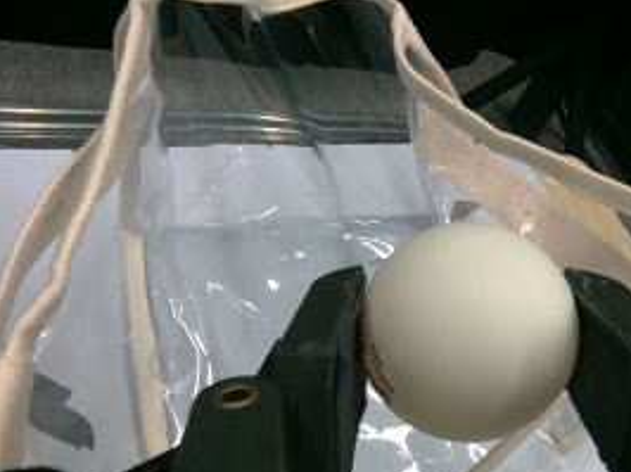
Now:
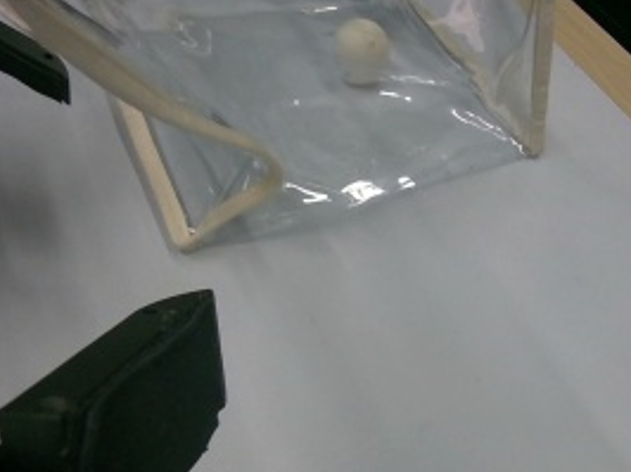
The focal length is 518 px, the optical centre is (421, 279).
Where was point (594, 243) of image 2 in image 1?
out of view
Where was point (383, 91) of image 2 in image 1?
hidden
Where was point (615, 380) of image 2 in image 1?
out of view
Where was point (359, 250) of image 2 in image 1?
out of view
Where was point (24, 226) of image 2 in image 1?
out of view
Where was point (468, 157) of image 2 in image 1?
hidden
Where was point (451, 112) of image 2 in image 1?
hidden
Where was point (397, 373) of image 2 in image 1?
out of view
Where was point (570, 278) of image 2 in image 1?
out of view
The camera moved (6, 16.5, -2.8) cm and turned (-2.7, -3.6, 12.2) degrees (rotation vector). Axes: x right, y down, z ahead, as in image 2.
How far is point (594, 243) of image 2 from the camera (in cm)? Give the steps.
Same point in image 1: out of view, so can't triangulate
Depth ~ 33.2 cm
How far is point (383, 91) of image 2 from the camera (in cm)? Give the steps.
Same point in image 1: hidden, so can't triangulate
Depth ~ 37.7 cm
